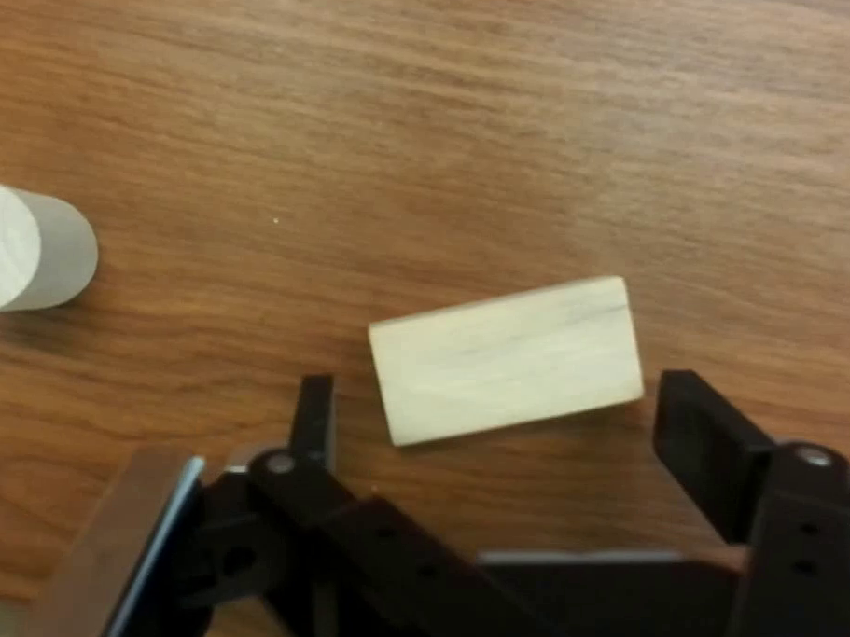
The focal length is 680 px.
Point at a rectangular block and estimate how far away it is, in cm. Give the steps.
Location: (508, 361)
Edge pixels: (380, 388), (635, 334)
Apparent size = sqrt((635 - 380)^2 + (388 - 334)^2) = 261 px
Physical size ≈ 6.3 cm
Depth = focal length * physical size / apparent size = 680 * 6.3 / 261 = 16.4 cm
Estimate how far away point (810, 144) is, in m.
0.175
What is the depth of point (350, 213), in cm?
18.1
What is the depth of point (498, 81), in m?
0.177
